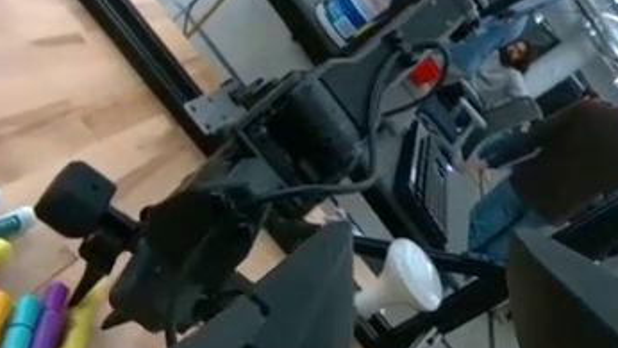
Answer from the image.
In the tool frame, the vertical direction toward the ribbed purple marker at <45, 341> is down.
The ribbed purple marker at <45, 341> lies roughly 42.3 cm from the fingertips.
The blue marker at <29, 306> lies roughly 43.0 cm from the fingertips.
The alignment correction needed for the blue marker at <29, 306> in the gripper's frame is 27.5 cm left and 19.9 cm down.
